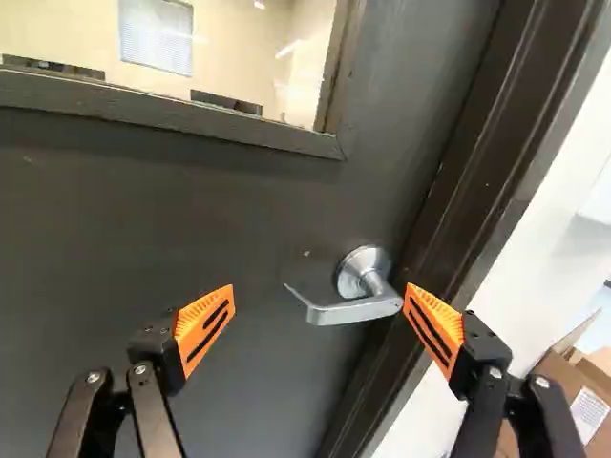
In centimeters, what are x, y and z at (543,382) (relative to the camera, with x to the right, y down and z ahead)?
(10.2, 6.5, 9.9)

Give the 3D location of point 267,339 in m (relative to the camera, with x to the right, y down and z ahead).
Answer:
(-0.064, 0.136, 0.307)

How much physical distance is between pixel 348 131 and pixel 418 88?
9.2 centimetres

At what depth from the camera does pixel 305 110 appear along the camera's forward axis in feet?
0.68

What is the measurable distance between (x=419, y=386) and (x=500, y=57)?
19.02 inches

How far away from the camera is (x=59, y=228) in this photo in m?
0.17

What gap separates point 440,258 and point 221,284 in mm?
263

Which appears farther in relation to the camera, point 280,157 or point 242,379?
point 242,379

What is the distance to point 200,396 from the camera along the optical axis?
0.30 metres

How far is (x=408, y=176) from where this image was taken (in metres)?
0.28

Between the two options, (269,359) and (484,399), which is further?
(269,359)

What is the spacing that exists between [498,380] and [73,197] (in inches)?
11.10

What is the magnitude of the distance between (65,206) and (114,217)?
0.097 feet

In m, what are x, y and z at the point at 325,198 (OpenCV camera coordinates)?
(0.011, -0.042, 0.247)

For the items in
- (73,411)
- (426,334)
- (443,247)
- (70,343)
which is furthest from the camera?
(443,247)

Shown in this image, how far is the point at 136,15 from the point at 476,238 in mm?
345

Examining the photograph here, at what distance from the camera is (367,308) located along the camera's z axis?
248 millimetres

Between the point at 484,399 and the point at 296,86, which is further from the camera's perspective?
the point at 296,86

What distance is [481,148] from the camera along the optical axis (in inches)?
9.64

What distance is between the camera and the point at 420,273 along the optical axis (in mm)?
312

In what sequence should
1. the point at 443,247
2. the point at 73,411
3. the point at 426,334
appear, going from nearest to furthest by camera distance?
the point at 73,411
the point at 426,334
the point at 443,247

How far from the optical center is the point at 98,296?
0.20 meters

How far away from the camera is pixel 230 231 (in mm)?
221
